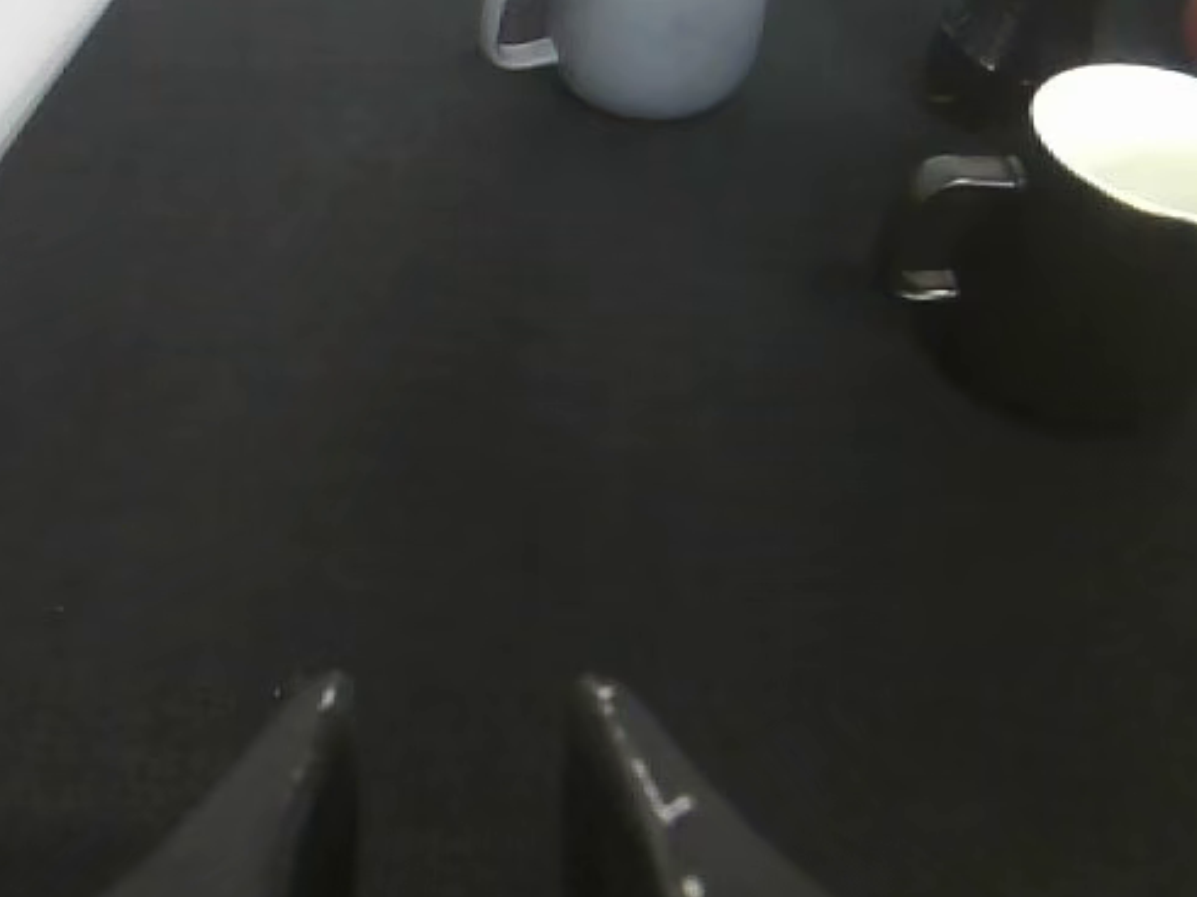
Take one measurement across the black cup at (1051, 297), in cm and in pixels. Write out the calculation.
Actual size ≈ 11.0 cm
Opposite edges: (1051, 79), (1051, 422)
Size in pixels = 422 - 79 = 343 px
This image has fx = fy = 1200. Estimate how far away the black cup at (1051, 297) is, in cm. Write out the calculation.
Depth = focal length × actual size / size in pixels = 1200 × 11.0 / 343 = 38.5 cm
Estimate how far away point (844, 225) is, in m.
0.456
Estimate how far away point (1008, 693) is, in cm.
32.4
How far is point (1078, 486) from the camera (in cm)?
37.4
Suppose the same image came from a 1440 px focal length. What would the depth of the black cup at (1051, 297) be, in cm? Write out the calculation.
Depth = focal length × actual size / size in pixels = 1440 × 11.0 / 343 = 46.2 cm
